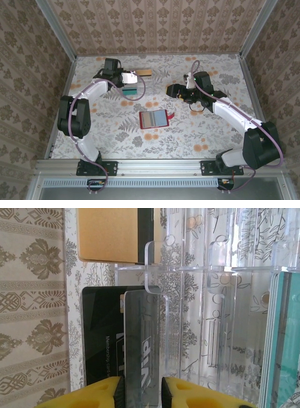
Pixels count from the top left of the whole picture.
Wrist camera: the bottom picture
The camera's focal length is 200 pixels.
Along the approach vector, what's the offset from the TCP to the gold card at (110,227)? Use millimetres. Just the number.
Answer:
47
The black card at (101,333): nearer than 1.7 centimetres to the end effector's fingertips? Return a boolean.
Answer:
False
